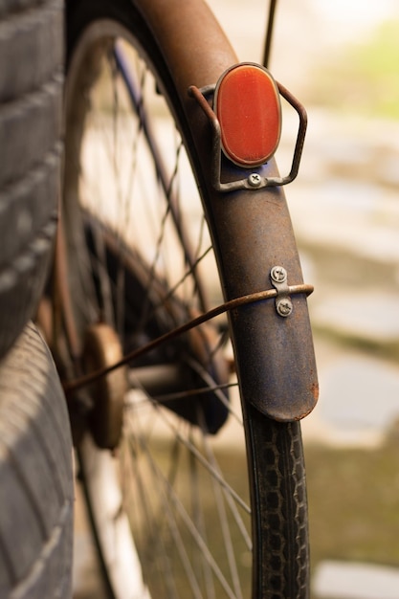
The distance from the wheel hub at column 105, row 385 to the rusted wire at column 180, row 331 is 24 centimeters.
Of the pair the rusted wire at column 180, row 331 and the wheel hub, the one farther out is the wheel hub.
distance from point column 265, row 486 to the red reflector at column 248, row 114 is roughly 27 centimeters
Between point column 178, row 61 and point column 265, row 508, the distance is 34 centimeters.
